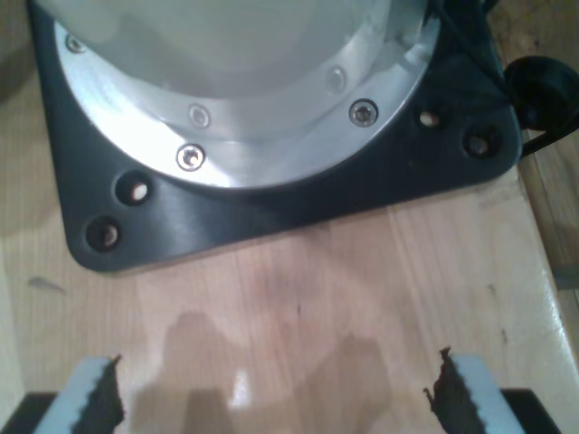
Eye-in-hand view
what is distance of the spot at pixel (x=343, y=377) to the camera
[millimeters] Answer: 169mm
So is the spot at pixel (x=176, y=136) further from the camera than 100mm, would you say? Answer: Yep
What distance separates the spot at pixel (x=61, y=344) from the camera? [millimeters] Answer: 178mm
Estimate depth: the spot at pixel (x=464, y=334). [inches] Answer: 6.6in
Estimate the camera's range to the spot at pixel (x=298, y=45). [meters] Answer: 0.128m
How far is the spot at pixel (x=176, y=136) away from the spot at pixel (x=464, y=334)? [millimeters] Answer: 105mm
